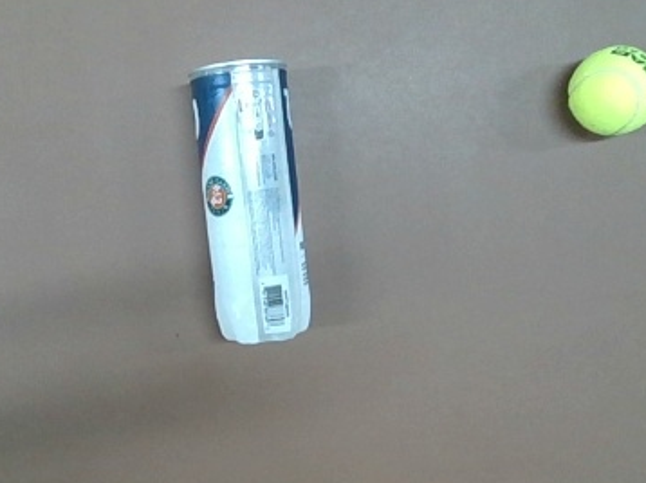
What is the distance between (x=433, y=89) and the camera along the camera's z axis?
0.57 metres

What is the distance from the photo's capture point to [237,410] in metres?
0.60

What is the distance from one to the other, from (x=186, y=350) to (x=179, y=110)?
0.657ft

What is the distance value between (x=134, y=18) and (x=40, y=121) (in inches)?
4.43

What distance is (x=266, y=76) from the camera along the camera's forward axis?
0.50 metres

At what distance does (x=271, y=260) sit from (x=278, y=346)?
10.7cm

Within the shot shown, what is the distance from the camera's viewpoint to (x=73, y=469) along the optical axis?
59.5 centimetres

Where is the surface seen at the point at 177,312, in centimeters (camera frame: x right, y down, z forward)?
(-12.3, 6.0, 58.2)

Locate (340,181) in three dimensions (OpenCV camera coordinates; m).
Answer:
(0.013, -0.049, 0.576)

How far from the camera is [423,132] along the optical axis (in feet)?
1.88

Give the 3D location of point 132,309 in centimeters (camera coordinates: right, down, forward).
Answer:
(-16.2, 5.7, 58.0)

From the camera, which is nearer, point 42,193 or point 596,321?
point 42,193

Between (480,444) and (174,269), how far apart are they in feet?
1.00

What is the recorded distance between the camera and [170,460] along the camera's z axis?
1.966 feet

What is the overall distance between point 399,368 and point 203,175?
235 millimetres

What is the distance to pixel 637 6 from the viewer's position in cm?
57.1

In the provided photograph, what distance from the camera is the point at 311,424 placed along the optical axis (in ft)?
1.97

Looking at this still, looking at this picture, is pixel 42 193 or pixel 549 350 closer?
pixel 42 193

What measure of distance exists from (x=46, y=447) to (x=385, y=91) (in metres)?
0.42

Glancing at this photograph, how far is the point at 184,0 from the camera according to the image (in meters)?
0.55

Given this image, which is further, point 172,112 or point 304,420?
point 304,420
